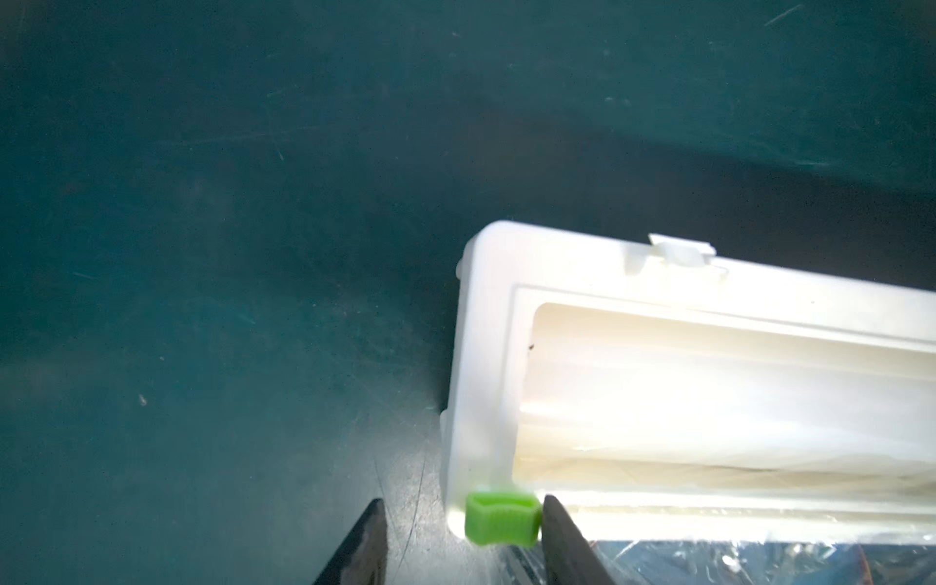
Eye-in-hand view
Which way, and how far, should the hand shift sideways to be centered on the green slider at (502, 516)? Right 0.011 meters
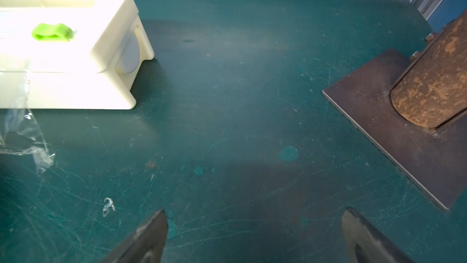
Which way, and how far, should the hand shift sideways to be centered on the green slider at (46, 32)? Left 0.160 meters
